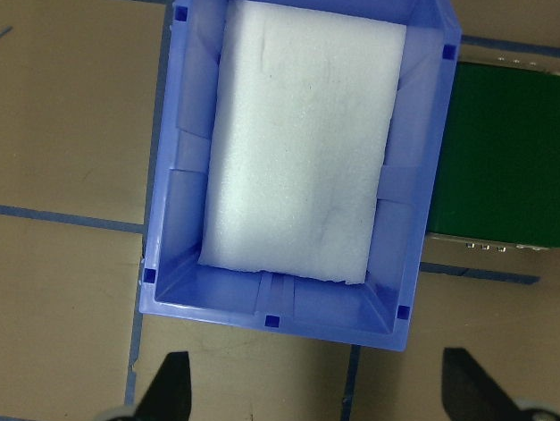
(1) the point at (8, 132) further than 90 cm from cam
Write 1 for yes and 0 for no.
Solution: 0
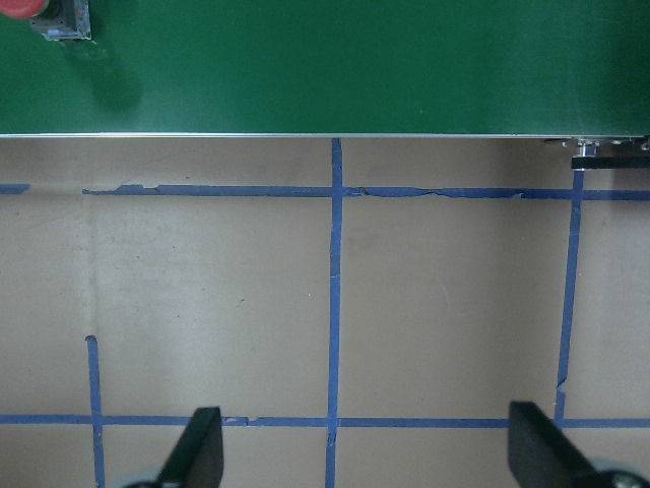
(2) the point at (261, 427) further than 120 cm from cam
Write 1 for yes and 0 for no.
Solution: 0
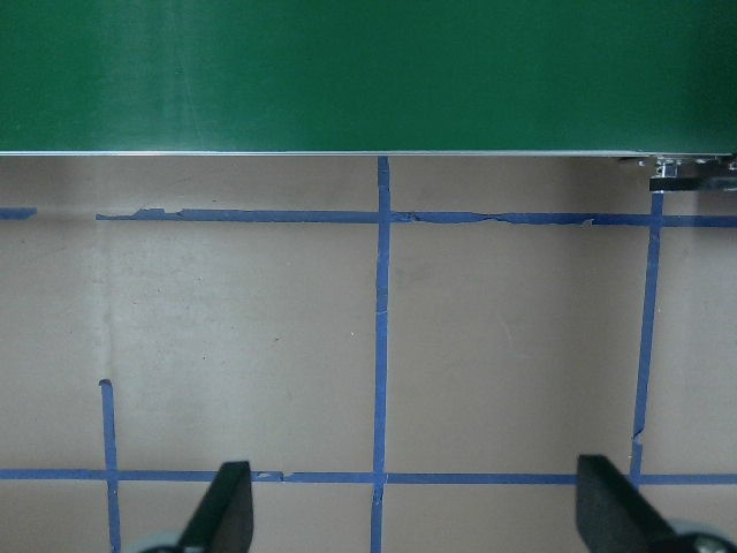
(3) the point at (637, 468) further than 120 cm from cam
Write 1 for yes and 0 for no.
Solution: 0
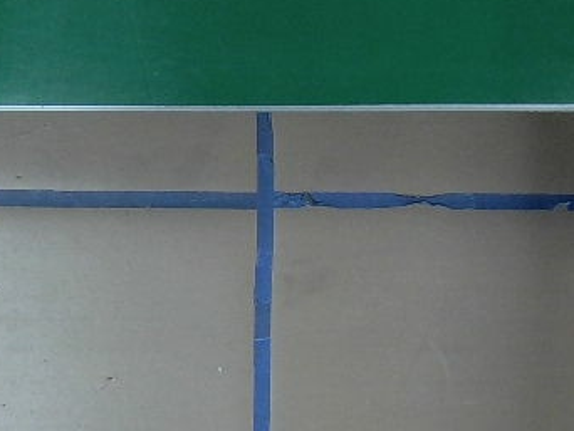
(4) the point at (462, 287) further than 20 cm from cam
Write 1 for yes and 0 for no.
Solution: 1
